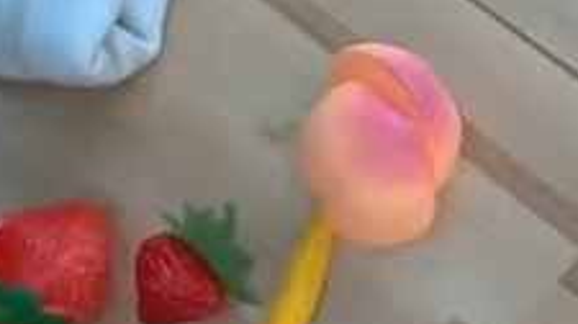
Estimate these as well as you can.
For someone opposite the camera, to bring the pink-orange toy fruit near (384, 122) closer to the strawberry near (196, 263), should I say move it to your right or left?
right

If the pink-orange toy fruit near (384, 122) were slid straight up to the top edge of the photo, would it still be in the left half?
no

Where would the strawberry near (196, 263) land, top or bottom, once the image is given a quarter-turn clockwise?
top

